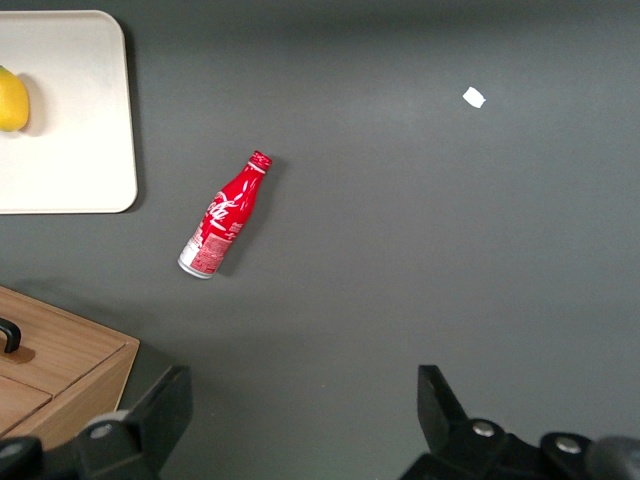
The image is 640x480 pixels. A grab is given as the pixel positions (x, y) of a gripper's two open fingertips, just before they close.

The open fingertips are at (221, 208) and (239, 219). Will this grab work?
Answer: No

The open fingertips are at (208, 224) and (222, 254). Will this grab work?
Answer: No

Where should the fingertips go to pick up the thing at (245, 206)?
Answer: [[208, 199], [252, 227]]

